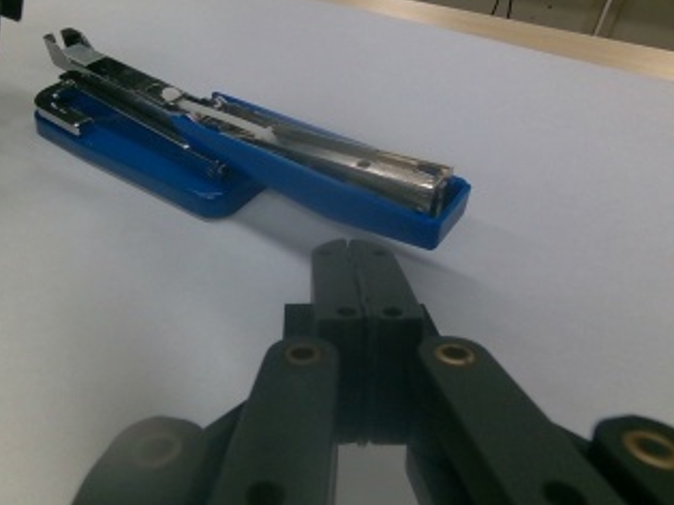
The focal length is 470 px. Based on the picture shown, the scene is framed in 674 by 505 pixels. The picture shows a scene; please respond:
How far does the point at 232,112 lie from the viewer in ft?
0.595

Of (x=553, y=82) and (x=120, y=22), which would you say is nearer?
(x=553, y=82)

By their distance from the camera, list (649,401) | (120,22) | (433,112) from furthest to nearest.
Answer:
(120,22)
(433,112)
(649,401)

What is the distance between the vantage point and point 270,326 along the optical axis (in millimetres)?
149

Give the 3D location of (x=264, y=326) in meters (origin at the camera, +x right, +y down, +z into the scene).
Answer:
(-0.024, 0.024, 0.149)

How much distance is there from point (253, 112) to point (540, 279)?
121 mm

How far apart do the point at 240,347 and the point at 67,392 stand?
0.170 feet

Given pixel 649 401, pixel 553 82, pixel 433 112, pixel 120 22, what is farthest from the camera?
pixel 120 22

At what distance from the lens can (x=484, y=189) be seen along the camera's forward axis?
7.83 inches

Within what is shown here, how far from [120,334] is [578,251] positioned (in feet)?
0.531

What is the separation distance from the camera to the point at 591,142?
22.3 centimetres

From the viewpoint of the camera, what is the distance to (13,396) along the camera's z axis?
13.0 centimetres

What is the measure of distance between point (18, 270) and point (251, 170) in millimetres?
94

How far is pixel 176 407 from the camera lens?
5.09 inches

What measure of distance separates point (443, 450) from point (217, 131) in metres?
0.142

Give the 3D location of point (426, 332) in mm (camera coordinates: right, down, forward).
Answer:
(15, 14, 80)

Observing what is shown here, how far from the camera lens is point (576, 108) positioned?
9.64 inches

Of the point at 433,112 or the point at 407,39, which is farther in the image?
the point at 407,39

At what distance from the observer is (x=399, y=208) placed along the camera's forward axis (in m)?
0.137

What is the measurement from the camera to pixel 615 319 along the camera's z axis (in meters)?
0.153

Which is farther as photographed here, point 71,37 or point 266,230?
point 71,37

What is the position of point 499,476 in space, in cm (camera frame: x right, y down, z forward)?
(1.6, 2.2, 4.6)

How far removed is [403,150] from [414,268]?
7.3cm
